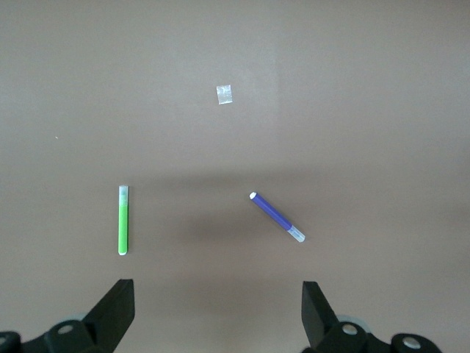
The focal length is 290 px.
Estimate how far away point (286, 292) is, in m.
0.562
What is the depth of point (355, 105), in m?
0.488
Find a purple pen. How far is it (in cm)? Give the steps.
Pixel: (255, 196)
Edge pixels: (250, 193), (303, 240)
Apparent size = sqrt((303 - 250)^2 + (240 - 193)^2) = 71 px
True size ≈ 13.5 cm
Distance from the camera = focal length * true size / apparent size = 290 * 13.5 / 71 = 55.1 cm
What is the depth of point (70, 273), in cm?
54.9
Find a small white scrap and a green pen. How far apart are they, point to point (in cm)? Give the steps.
Small white scrap: at (224, 91), depth ≈ 48.1 cm
Green pen: at (123, 229), depth ≈ 52.6 cm
Difference across the image ≈ 30.8 cm
Depth difference = 52.6 - 48.1 = 4.5 cm
Total distance = sqrt(difference across the image^2 + depth difference^2) = sqrt(30.8^2 + 4.5^2) = 31.1 cm
